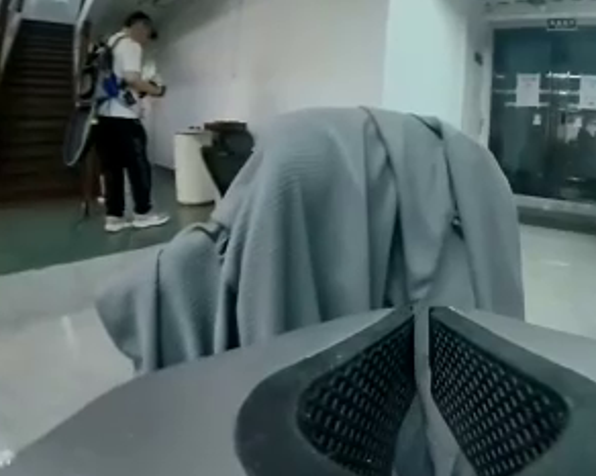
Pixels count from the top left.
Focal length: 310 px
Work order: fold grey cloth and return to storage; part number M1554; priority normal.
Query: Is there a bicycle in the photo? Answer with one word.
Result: No
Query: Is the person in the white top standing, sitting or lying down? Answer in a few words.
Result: Standing
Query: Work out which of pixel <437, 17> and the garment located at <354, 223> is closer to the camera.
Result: garment located at <354, 223>
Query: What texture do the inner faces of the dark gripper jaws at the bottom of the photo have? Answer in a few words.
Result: A mesh-like grid
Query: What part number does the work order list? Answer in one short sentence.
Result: The part number is M1554.
